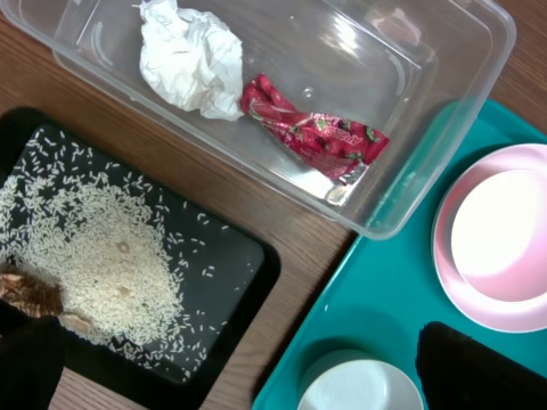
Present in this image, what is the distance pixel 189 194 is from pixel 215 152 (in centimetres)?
4.7

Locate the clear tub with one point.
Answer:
(424, 70)

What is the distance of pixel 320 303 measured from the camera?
369 millimetres

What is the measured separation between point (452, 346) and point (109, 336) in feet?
1.123

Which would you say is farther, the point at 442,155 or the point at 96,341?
the point at 96,341

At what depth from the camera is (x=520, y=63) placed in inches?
15.24

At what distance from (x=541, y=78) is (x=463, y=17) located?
0.173 metres

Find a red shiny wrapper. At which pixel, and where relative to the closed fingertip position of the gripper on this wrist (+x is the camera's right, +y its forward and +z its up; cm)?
[316, 131], offset (4.4, 22.5, 9.6)

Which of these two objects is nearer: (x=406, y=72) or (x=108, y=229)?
(x=108, y=229)

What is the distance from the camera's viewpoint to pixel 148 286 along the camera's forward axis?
347mm

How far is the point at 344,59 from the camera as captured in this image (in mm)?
359

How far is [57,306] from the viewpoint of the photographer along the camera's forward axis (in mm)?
329

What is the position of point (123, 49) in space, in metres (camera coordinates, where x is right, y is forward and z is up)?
(-0.137, 0.326, 0.142)

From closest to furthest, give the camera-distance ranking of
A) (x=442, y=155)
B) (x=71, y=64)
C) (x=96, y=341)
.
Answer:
(x=442, y=155) < (x=71, y=64) < (x=96, y=341)

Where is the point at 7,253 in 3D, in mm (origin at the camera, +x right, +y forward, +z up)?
(-250, 325, -46)

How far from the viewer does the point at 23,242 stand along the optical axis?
0.326 m

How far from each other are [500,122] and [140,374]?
434 millimetres

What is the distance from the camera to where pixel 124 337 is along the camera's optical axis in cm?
34.9

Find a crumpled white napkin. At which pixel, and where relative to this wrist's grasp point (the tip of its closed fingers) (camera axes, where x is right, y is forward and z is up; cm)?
(187, 59), offset (-6.2, 20.5, 15.3)

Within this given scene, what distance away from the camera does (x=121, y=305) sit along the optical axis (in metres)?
0.344
